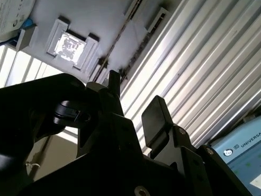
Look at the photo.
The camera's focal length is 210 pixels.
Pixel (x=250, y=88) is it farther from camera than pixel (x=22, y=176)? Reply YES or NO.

YES

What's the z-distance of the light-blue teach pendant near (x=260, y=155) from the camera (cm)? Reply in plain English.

Estimated at 39.4 centimetres.

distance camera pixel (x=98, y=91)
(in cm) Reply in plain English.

I'd say 11.7 centimetres.

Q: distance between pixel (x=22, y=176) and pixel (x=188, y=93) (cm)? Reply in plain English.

That's roughly 32.9 centimetres.

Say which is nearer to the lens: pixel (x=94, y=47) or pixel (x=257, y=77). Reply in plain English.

I'd say pixel (x=94, y=47).

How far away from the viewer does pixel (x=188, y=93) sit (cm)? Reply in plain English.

The camera is 36.6 centimetres from pixel (x=188, y=93).

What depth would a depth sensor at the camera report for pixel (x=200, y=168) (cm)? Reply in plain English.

Roughly 8.9 centimetres.

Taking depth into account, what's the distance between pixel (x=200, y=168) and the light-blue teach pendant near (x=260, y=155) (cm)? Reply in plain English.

Somewhere around 38.0 centimetres.

